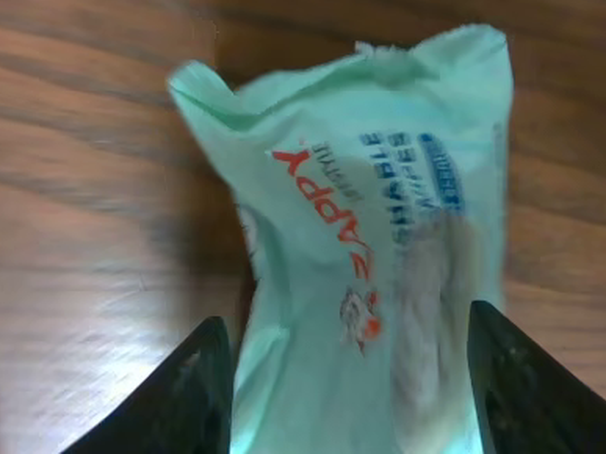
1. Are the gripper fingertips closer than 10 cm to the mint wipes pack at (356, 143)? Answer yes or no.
Yes.
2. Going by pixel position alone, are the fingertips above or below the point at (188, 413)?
Above.
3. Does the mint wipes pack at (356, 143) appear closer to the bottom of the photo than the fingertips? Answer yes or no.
No.
